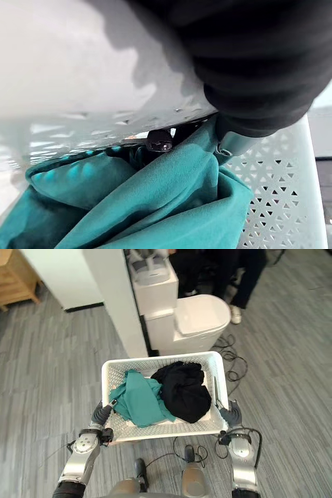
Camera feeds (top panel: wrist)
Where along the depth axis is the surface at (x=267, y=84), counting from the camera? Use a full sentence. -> From where the picture was taken, the surface at (x=267, y=84) is about 4.9cm away.
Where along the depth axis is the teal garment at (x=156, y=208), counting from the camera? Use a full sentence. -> From where the picture was taken, the teal garment at (x=156, y=208) is about 9.1cm away.
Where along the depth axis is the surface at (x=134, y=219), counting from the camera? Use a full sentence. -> From where the picture was taken, the surface at (x=134, y=219) is about 8.9cm away.
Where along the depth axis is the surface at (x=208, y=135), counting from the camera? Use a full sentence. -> From where the picture was taken, the surface at (x=208, y=135) is about 9.1cm away.
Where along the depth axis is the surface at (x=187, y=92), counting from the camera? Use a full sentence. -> From where the picture was taken, the surface at (x=187, y=92) is about 7.0cm away.
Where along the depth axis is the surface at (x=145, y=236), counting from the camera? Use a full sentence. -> From where the picture was taken, the surface at (x=145, y=236) is about 8.0cm away.
